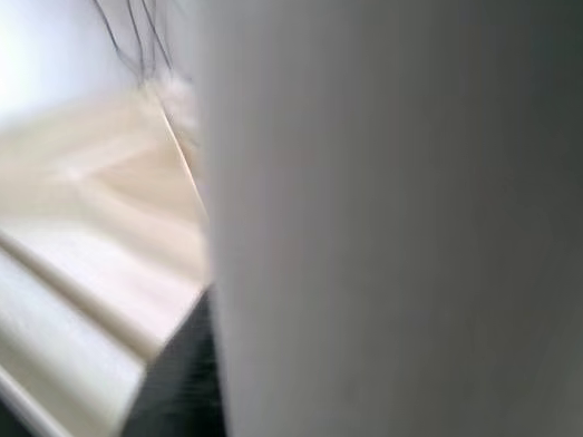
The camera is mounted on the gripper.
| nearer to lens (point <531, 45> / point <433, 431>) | point <531, 45> |
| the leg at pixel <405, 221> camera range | 49 mm |
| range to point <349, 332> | 56 mm |
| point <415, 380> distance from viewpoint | 58 mm |
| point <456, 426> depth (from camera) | 61 mm |
